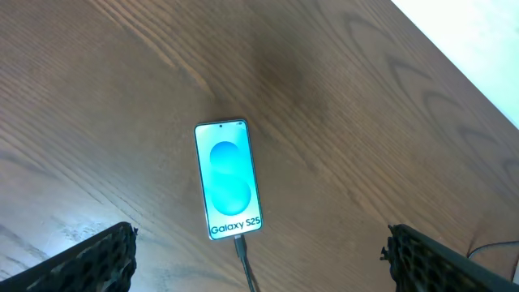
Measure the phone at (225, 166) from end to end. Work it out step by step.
Actual size ≈ 14.4 cm
Edge pixels: (218, 121), (236, 233)
Apparent size = √((236 − 218)² + (233 − 121)²) = 113 px
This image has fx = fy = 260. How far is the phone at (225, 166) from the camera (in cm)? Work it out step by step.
Distance from the camera = focal length × actual size / apparent size = 260 × 14.4 / 113 = 33.1 cm
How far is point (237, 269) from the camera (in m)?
0.34
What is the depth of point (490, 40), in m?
0.44
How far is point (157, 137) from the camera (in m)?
0.32
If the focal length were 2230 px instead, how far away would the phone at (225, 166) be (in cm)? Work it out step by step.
Distance from the camera = focal length × actual size / apparent size = 2230 × 14.4 / 113 = 284.2 cm
